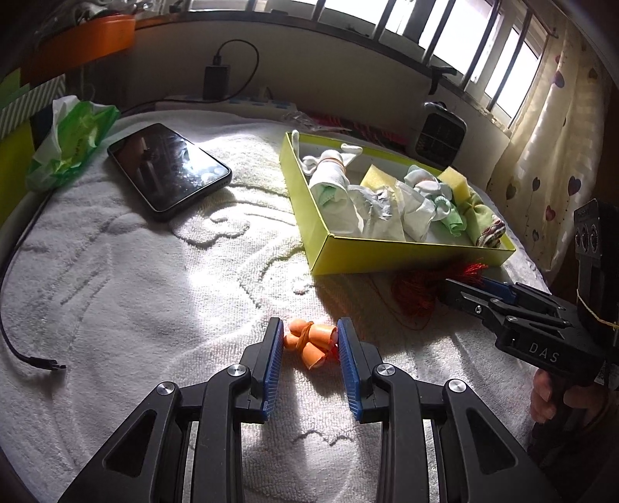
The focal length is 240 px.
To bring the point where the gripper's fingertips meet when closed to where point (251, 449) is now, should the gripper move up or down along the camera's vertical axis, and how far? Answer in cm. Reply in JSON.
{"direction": "down", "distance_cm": 5.0}

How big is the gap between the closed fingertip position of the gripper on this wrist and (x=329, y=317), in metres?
0.016

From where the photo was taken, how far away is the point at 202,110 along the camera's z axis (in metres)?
0.285

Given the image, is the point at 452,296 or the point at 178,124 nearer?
the point at 452,296

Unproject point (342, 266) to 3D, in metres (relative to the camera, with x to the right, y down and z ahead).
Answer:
(0.021, 0.002, 0.150)

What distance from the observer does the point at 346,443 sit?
9.5cm

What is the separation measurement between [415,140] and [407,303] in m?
0.377

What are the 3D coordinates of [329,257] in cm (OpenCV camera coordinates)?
(1.2, -0.3, 13.9)

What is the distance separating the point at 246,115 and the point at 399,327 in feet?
1.204

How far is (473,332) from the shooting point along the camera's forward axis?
16.4 cm

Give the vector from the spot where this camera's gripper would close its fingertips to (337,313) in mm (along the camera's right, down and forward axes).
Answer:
(18, -4, 14)

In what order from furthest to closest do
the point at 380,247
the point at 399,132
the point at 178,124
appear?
the point at 399,132, the point at 178,124, the point at 380,247

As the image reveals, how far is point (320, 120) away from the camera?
42.1 centimetres

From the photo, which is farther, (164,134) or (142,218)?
(164,134)

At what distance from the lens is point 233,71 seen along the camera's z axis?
35.4 centimetres

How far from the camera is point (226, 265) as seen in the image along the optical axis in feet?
0.472

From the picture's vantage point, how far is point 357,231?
0.173 m

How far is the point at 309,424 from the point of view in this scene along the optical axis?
0.098 meters

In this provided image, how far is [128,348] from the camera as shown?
92 mm

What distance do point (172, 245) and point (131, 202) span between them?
6.5cm

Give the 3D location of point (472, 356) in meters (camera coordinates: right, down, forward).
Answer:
(0.130, 0.075, 0.148)

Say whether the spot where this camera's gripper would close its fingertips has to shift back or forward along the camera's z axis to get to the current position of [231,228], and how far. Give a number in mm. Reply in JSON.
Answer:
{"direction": "forward", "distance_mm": 29}

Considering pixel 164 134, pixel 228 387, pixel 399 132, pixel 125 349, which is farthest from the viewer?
pixel 399 132

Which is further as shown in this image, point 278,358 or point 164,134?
point 164,134

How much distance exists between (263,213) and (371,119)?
0.470 metres

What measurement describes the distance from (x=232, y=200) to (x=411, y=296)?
15.6cm

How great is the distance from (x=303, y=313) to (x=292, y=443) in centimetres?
7.4
